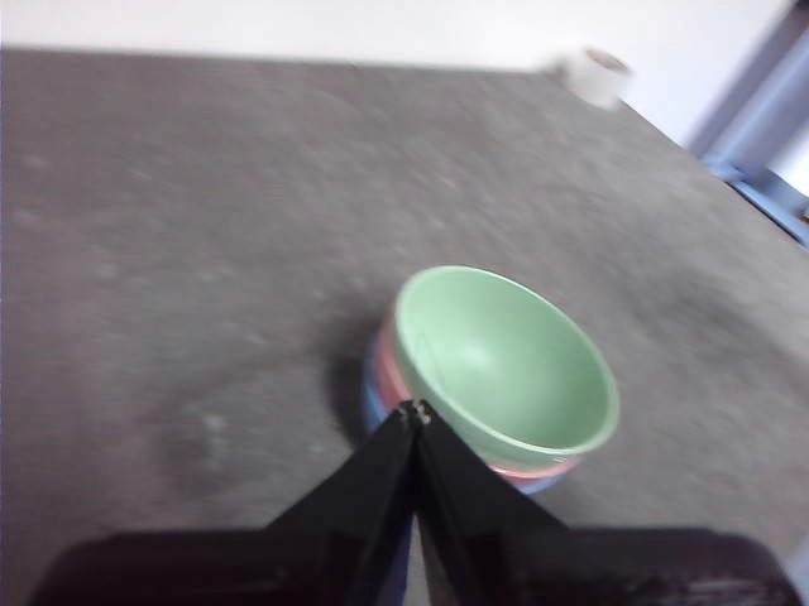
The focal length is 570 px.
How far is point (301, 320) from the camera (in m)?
0.471
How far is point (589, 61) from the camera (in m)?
1.026
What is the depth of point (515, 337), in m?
0.427
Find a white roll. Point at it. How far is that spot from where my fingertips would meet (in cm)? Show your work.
Where the fingertips would meet: pixel (413, 419), depth ≈ 13.3 cm
White roll: pixel (596, 73), depth ≈ 102.6 cm
Forward = object depth - fingertip depth = 102.6 - 13.3 = 89.3 cm
Right of the fingertips ≈ 32.3 cm
Down from the fingertips ≈ -43.7 cm
Distance = sqrt(forward^2 + right^2 + down^2) = sqrt(89.3^2 + 32.3^2 + (-43.7)^2) = 104.5 cm
